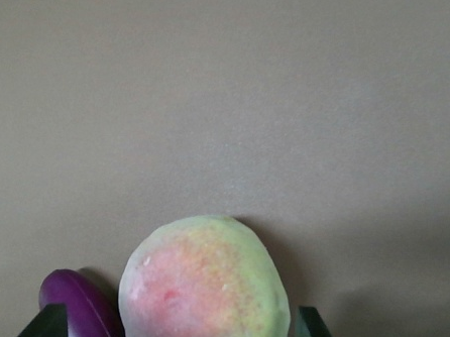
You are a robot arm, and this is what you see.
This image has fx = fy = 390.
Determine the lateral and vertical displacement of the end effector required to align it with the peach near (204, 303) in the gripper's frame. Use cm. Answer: 0.8 to the right, then 1.3 up
